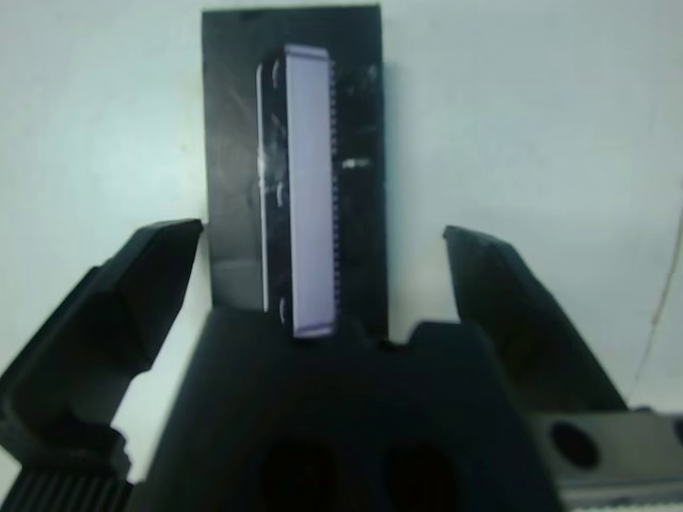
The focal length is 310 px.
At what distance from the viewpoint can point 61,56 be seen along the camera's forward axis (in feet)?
0.400

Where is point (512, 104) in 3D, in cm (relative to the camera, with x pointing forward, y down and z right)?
(12.0, -5.9, 7.3)

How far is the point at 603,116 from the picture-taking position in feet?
0.392

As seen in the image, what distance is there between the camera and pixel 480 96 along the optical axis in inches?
4.74

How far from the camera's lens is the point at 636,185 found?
0.397 feet

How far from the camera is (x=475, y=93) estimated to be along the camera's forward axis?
120 mm

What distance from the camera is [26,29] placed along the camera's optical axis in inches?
4.79

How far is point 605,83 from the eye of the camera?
0.390ft

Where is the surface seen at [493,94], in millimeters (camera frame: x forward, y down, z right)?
(120, -63, 65)

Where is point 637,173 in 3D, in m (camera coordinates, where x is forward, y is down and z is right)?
(0.121, -0.033, 0.124)

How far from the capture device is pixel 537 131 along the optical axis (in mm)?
121

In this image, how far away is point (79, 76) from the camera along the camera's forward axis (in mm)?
122
